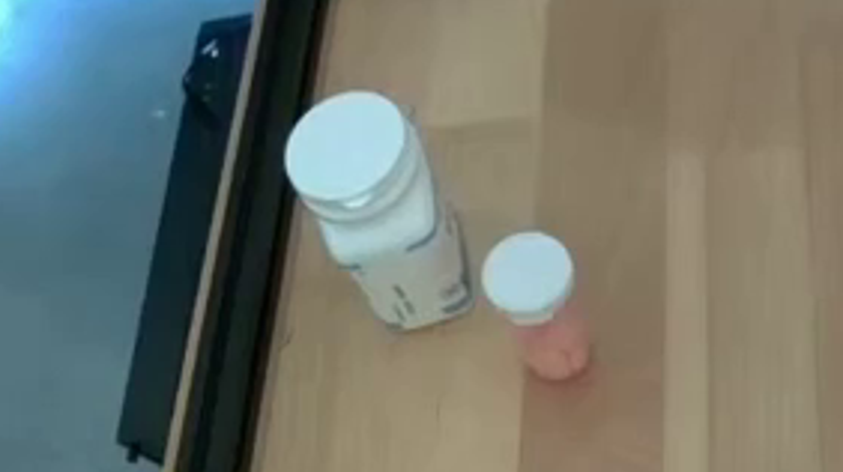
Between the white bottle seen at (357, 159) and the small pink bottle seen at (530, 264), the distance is 0.060 metres.
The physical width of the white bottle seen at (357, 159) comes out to 0.037 metres.
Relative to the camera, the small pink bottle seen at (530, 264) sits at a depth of 0.282 metres.
